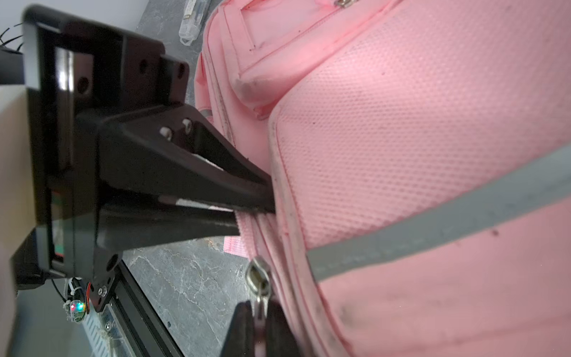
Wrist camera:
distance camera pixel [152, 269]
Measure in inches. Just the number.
13
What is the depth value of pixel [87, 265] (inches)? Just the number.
4
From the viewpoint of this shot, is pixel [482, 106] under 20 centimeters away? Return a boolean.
true
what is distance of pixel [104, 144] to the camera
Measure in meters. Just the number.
0.07
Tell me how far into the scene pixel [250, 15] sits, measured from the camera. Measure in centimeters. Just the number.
19
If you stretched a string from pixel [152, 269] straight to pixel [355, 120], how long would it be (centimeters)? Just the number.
36
